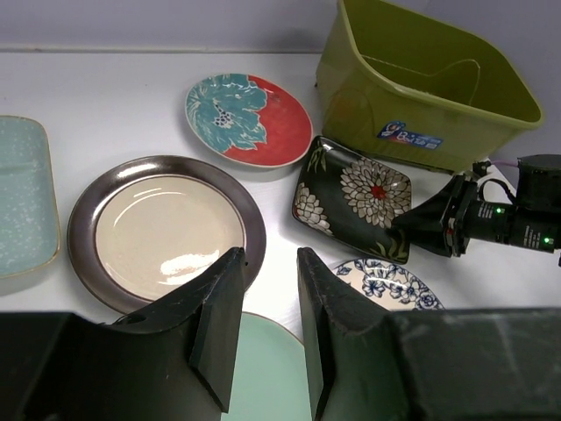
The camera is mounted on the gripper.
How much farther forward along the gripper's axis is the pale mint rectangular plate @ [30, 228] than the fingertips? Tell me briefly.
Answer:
14.0 cm ahead.
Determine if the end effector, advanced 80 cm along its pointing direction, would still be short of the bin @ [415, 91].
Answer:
no
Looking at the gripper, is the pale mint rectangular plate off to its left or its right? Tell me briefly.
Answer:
left
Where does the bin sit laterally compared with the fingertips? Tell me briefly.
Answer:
19.7 cm right or so.
